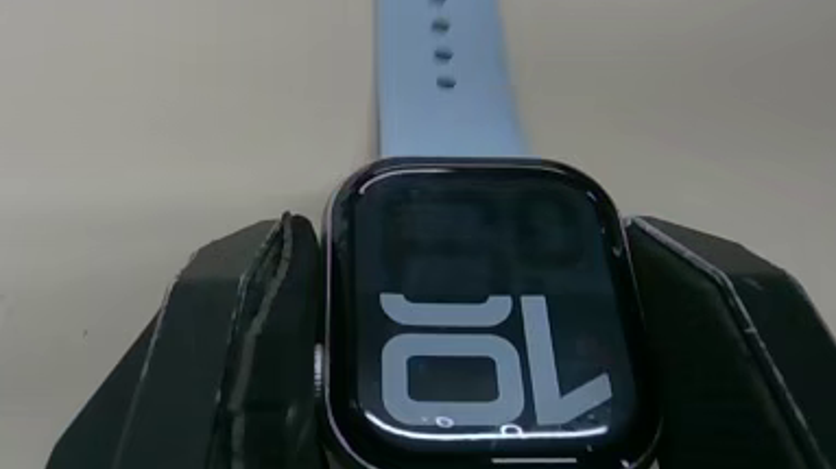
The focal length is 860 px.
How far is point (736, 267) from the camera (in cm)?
7.6
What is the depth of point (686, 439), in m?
0.078
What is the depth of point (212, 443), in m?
0.059
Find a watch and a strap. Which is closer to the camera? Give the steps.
Watch: pixel (485, 395), depth ≈ 8.3 cm
Strap: pixel (442, 70), depth ≈ 12.4 cm
Comparison: 8.3 < 12.4
Answer: watch
